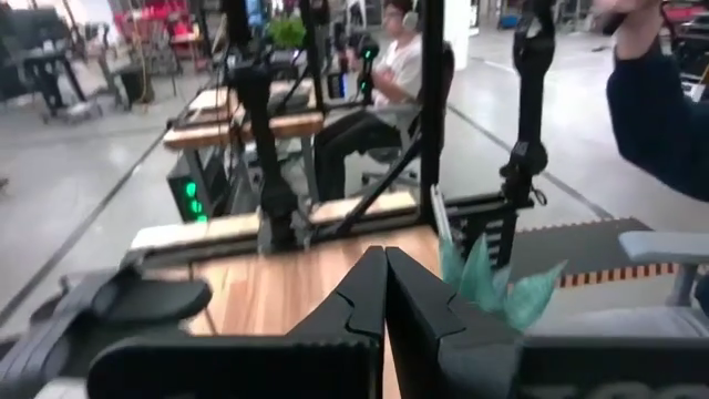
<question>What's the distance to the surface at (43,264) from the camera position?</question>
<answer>7.7 feet.</answer>
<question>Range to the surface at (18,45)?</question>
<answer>15.1 feet.</answer>
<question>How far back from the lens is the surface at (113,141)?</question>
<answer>14.4 feet.</answer>
